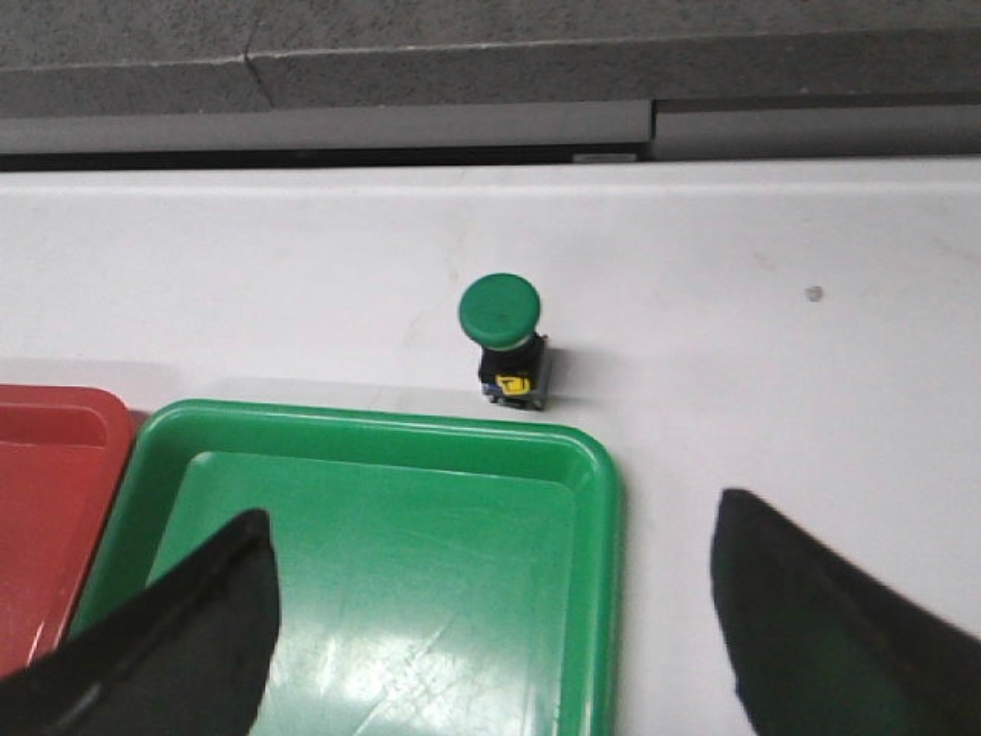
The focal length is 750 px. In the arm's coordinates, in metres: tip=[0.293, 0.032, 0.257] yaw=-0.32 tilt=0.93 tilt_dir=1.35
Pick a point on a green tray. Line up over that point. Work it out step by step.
Green tray: pixel (448, 548)
Where the gripper would land: (583, 725)
Offset right in the picture ~ -0.061 m
Offset up in the picture ~ 0.081 m
Picture right, in the arm's axes = (cos(yaw), sin(yaw)) = (cos(-0.32), sin(-0.32)) = (0.949, -0.315)
Picture up, in the arm's axes = (-sin(yaw), cos(yaw)) = (0.315, 0.949)
Move = offset right * picture right + offset up * picture up = -0.061 * (0.949, -0.315) + 0.081 * (0.315, 0.949) = (-0.032, 0.096) m
Goal = tip + move = (0.293, 0.032) + (-0.032, 0.096) = (0.261, 0.128) m
Length of the move = sqrt((-0.032)**2 + 0.096**2) = 0.101 m
Lined up before the move (within 0.02 m)? 0.101 >= 0.02, so no
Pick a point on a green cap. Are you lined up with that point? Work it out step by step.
Green cap: pixel (498, 305)
Where the gripper would land: (583, 725)
Offset right in the picture ~ -0.021 m
Offset up in the picture ~ 0.164 m
Picture right, in the arm's axes = (cos(yaw), sin(yaw)) = (cos(-0.32), sin(-0.32)) = (0.949, -0.315)
Picture up, in the arm's axes = (-sin(yaw), cos(yaw)) = (0.315, 0.949)
Move = offset right * picture right + offset up * picture up = -0.021 * (0.949, -0.315) + 0.164 * (0.315, 0.949) = (0.032, 0.162) m
Goal = tip + move = (0.293, 0.032) + (0.032, 0.162) = (0.325, 0.194) m
Length of the move = sqrt(0.032**2 + 0.162**2) = 0.165 m
Lined up (within 0.02 m)? 0.165 >= 0.02, so no
